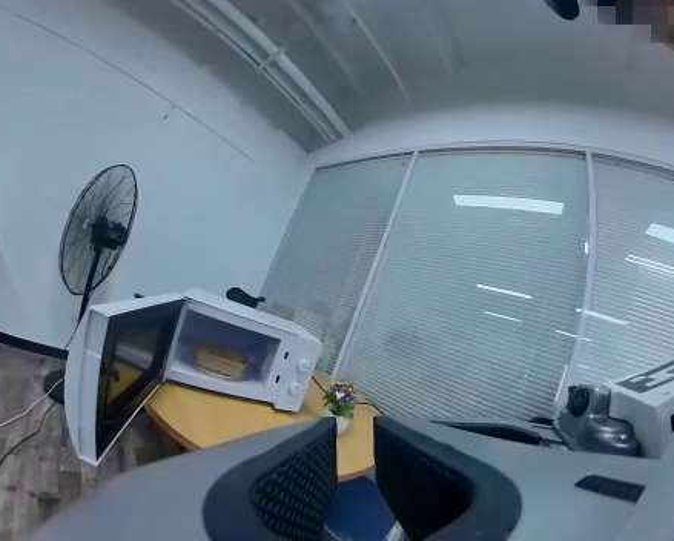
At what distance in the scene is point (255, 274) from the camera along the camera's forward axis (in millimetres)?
2136

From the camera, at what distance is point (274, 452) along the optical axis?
6.6cm

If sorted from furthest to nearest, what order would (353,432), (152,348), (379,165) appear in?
(379,165) > (353,432) > (152,348)

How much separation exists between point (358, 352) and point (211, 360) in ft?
2.700

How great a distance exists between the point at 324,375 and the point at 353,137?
2140 mm

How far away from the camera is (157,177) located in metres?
1.534

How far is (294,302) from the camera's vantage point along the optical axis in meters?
1.759

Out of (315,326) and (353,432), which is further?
(315,326)

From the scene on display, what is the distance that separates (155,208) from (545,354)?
2540 mm

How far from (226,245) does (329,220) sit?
0.918 metres

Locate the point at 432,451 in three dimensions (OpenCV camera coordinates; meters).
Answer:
(0.028, 0.054, 0.053)

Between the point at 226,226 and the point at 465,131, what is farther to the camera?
the point at 226,226

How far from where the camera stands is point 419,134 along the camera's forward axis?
1.648 metres

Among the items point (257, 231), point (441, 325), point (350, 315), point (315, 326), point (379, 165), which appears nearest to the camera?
point (441, 325)

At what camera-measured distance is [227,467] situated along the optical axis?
5.4cm

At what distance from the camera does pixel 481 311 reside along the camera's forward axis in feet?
3.065

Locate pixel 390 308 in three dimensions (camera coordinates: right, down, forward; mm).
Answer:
(293, 203, 1227)

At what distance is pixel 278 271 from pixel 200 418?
1.646 meters

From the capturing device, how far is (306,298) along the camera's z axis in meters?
1.689

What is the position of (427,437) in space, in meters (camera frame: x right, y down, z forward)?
(0.030, 0.056, 0.062)

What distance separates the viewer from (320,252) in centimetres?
178.4

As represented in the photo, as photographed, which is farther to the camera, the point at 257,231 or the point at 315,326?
the point at 257,231

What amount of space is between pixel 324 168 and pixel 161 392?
2247mm
